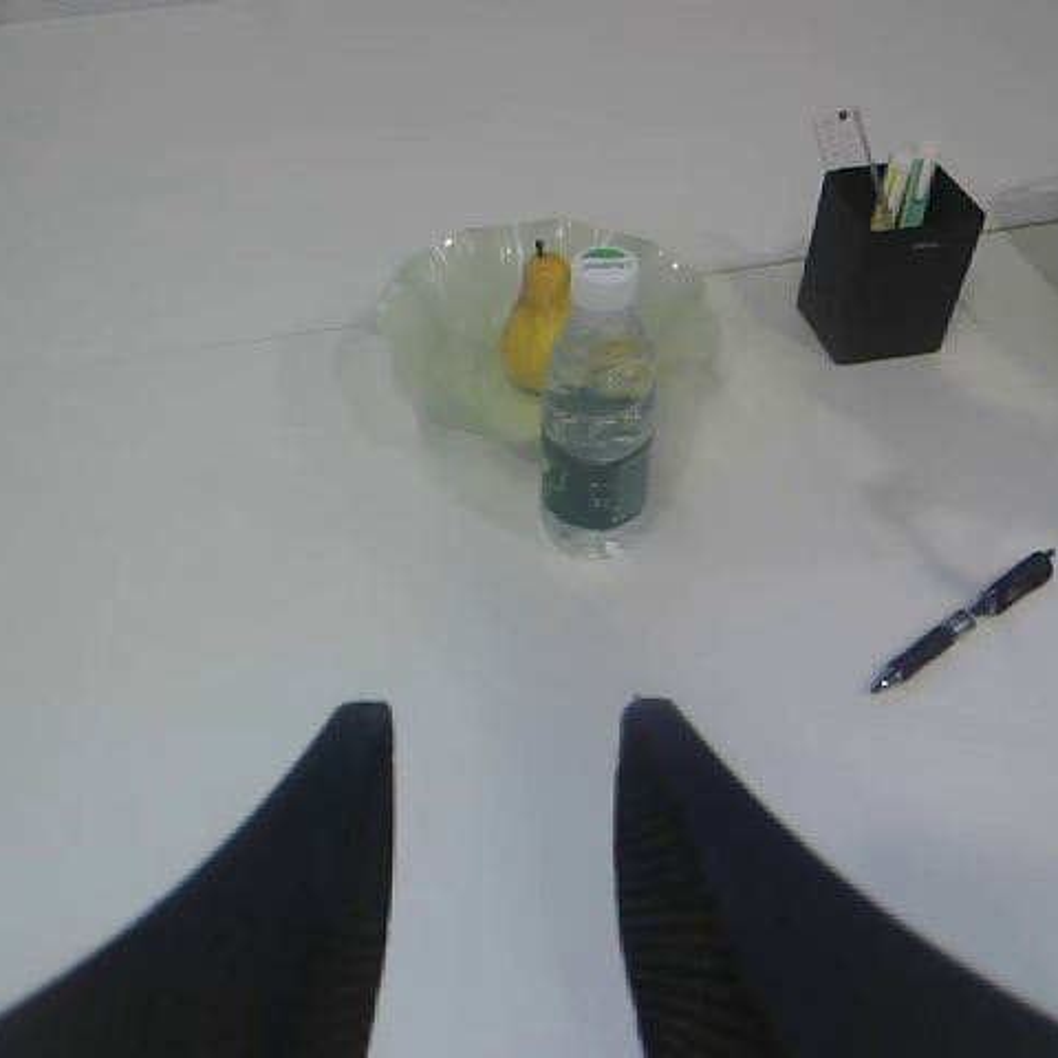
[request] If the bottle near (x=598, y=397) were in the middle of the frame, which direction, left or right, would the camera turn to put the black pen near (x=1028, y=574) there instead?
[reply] Right.
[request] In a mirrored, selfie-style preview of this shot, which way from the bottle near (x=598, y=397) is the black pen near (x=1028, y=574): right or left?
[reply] Left.
